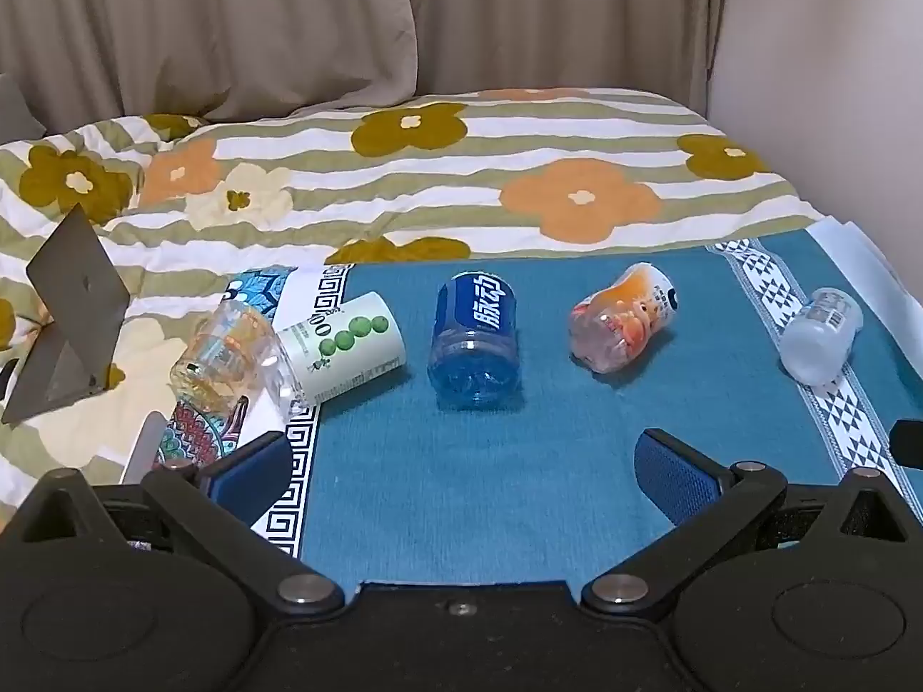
**Which side of the orange cup at (621, 326) is the midpoint between the orange cup at (621, 326) and the blue cup at (475, 343), right or left?
a: right
b: left**
b

**To help someone find the blue cup at (475, 343), should I tell them to look right of the orange cup at (621, 326) in the image?
a: no
b: yes**
a

**If you ran np.flipud on the photo, which side would the frosted white cup at (821, 336) appear on, right or left?
a: right
b: left**
a

**Is a small leftward camera yaw a good way to centre the frosted white cup at (821, 336)?
a: yes
b: no**
b

